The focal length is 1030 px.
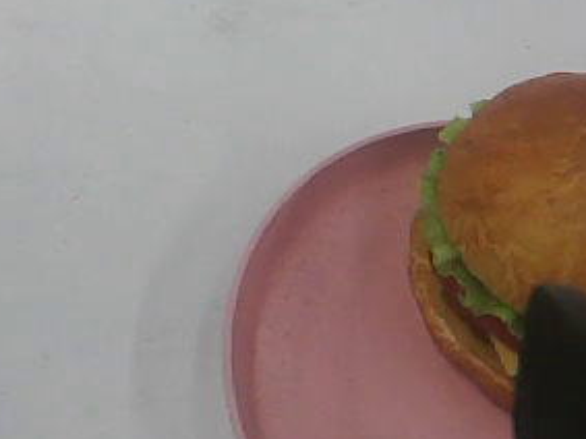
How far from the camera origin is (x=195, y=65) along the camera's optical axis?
48.6 cm

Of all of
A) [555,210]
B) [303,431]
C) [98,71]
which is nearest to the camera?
[555,210]

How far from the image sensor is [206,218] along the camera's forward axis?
435 mm

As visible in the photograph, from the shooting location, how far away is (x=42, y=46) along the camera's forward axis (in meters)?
0.49

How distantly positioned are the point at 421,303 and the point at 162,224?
0.366 feet

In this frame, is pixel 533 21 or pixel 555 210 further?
pixel 533 21

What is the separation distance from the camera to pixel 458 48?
502 millimetres

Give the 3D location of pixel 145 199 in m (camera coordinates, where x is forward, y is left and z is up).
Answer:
(0.439, 0.062, 0.008)

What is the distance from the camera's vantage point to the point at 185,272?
419 mm

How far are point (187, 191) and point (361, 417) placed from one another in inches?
4.79

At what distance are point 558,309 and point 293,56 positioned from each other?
15.09 inches

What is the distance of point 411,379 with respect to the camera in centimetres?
39.2

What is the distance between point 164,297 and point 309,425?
77 millimetres

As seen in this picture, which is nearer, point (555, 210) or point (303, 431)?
point (555, 210)

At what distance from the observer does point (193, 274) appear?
16.49 inches

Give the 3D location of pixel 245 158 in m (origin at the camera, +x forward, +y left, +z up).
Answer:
(0.455, 0.021, 0.027)

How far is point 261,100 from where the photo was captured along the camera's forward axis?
0.47 metres

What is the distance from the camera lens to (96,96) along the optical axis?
471mm

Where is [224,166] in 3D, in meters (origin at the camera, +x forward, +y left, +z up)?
(0.451, 0.030, 0.023)

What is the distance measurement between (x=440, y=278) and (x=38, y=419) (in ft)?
0.50

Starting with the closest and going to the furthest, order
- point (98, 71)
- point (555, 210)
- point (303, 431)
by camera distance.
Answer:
point (555, 210) → point (303, 431) → point (98, 71)

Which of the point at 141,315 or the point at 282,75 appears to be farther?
the point at 282,75
